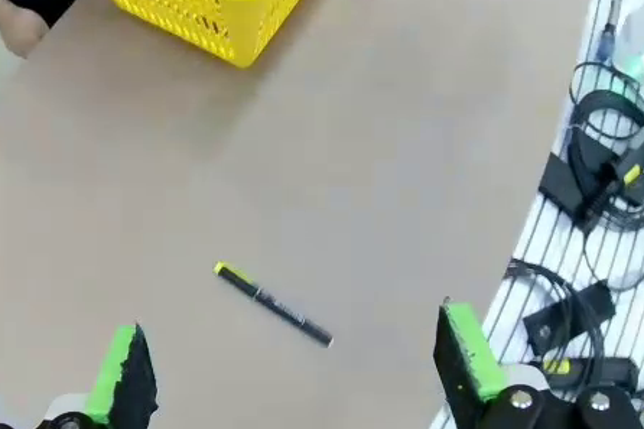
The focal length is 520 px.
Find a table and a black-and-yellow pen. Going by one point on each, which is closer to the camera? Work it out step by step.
Table: pixel (374, 136), depth ≈ 55.2 cm
Black-and-yellow pen: pixel (273, 306), depth ≈ 48.7 cm
Depths: 48.7 < 55.2
Closer to the camera: black-and-yellow pen
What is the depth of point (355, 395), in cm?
46.1
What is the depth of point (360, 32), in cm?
59.6
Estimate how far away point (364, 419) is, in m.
0.45
